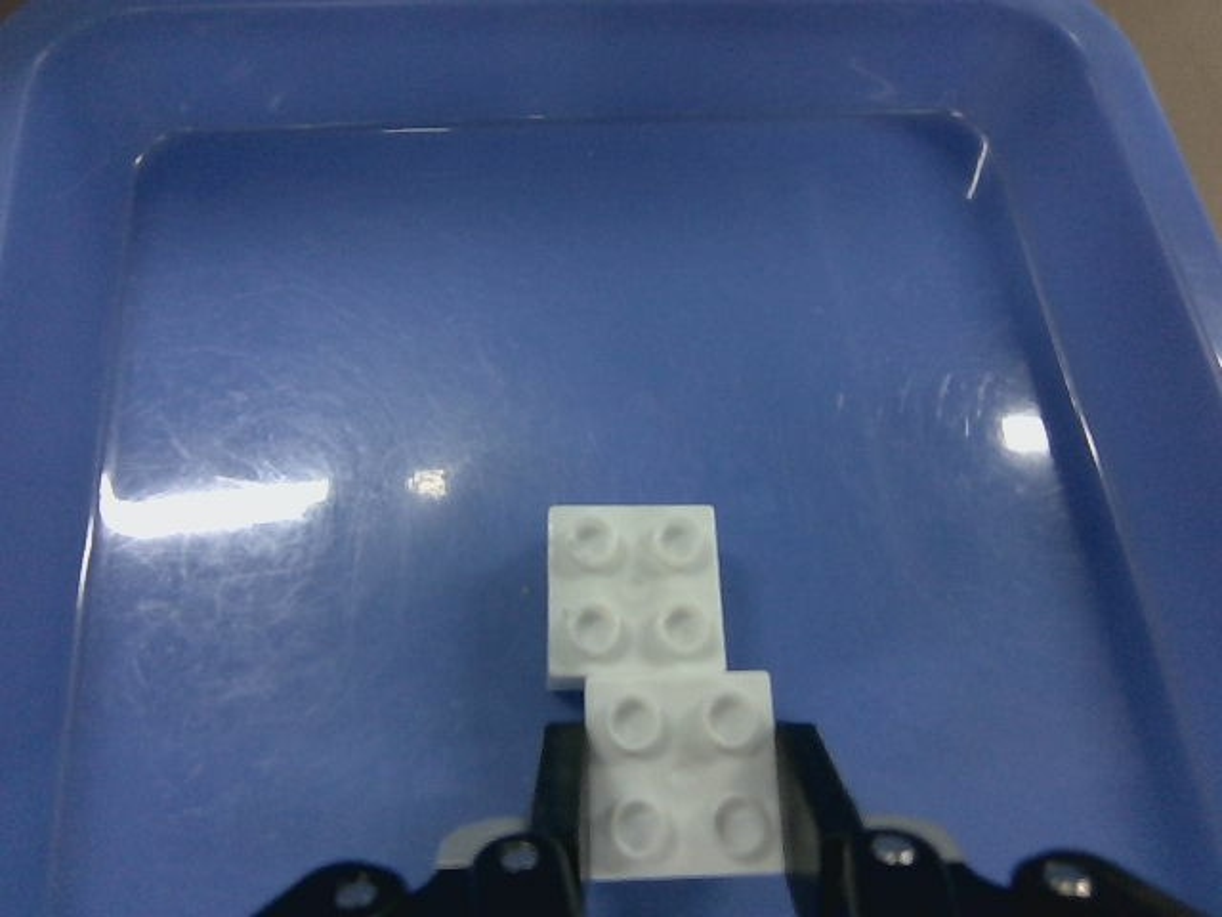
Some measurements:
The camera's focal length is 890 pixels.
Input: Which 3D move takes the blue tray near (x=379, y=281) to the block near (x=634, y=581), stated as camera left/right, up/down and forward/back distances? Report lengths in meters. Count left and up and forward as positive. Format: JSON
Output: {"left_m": -0.058, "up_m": -0.063, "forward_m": -0.046}
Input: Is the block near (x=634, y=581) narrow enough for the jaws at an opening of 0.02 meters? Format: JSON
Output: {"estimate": false}
